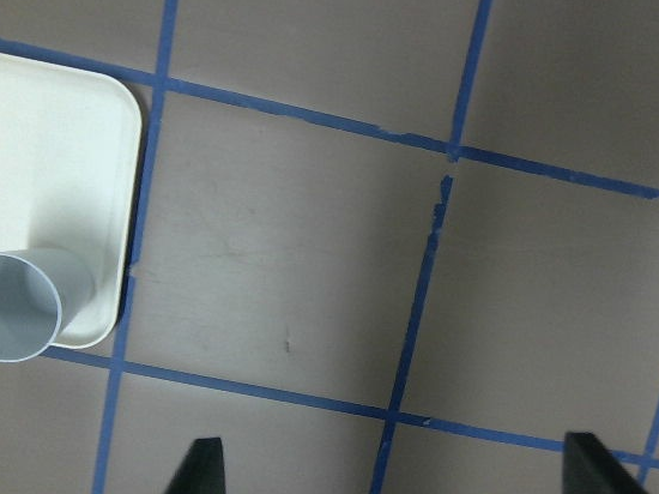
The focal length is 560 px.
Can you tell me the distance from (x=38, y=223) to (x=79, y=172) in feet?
0.178

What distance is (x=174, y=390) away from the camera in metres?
0.484

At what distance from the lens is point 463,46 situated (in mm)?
442

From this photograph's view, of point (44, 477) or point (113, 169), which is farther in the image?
point (44, 477)

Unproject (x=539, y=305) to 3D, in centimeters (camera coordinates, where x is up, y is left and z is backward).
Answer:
(-5.1, -18.3, -47.8)

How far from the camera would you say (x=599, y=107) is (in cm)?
45.1

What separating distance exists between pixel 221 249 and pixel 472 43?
0.865 feet

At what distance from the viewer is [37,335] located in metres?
0.418

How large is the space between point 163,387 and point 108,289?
0.097 m

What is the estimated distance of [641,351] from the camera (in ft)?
1.596

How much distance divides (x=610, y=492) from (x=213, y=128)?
39.4 cm

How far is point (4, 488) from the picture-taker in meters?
0.495

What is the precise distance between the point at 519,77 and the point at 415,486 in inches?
14.48

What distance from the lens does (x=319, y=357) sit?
1.580ft

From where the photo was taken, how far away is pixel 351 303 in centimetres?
47.4

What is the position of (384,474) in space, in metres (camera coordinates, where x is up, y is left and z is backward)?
(-0.205, -0.049, -0.501)

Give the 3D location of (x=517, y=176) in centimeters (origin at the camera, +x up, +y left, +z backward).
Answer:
(5.9, -15.6, -45.9)

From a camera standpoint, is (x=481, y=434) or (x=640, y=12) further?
(x=481, y=434)

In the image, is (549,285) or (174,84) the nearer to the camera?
(174,84)

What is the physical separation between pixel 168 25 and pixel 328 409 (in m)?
0.343

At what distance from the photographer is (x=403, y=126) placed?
0.451 metres
